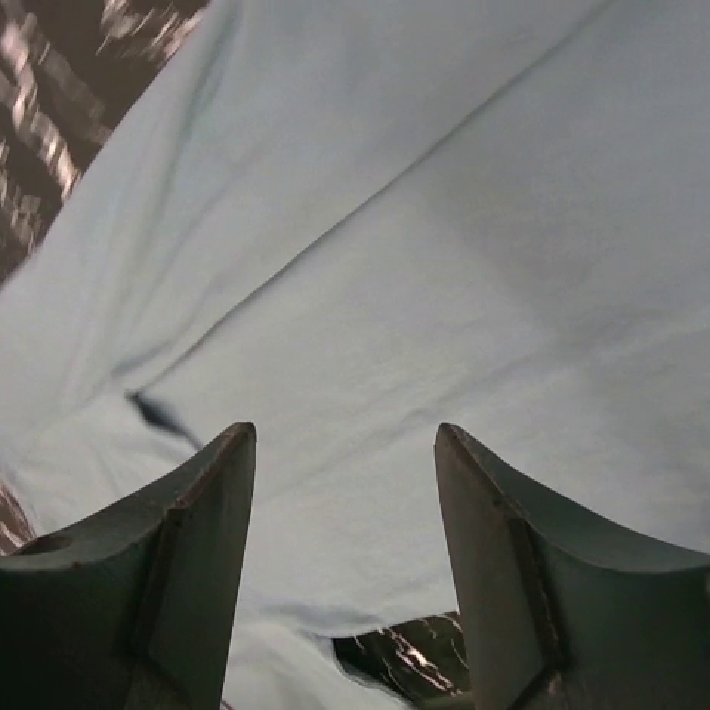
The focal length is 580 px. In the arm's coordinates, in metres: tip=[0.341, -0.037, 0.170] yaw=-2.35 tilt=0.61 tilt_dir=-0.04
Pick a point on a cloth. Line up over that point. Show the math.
Cloth: at (516, 221)
Spot straight below the gripper: (486, 274)
Error right in the image ≈ 0.011 m
Error up in the image ≈ 0.027 m
Image right, in the arm's axes = (cos(yaw), sin(yaw)) = (cos(-2.35), sin(-2.35)) = (-0.703, -0.711)
Image up, in the arm's axes = (-sin(yaw), cos(yaw)) = (0.711, -0.703)
Move = error right × image right + error up × image up = 0.011 × (-0.703, -0.711) + 0.027 × (0.711, -0.703) = (0.011, -0.027) m
Goal = tip + move = (0.341, -0.037) + (0.011, -0.027) = (0.352, -0.064) m
Distance to move = √(0.011² + (-0.027)²) = 0.029 m
Lined up to begin with (within 0.02 m)? 0.029 ≥ 0.02, so no
